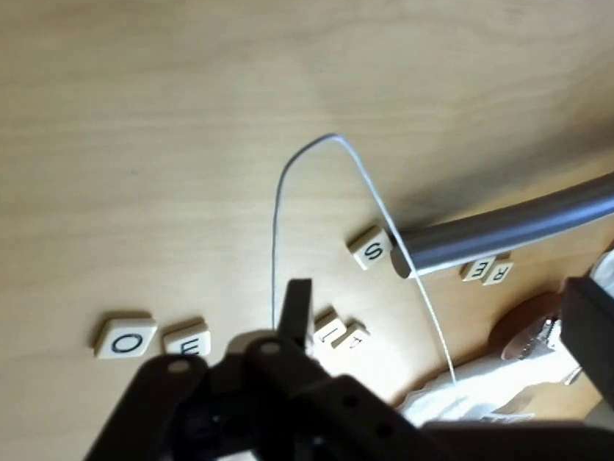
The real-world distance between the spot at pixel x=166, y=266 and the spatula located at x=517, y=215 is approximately 171 millimetres.
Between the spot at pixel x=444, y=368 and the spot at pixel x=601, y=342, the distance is 284 millimetres.
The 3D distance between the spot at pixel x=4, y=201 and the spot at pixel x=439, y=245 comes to 177 millimetres.
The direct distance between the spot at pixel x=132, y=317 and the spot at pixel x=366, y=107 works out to 119 millimetres.
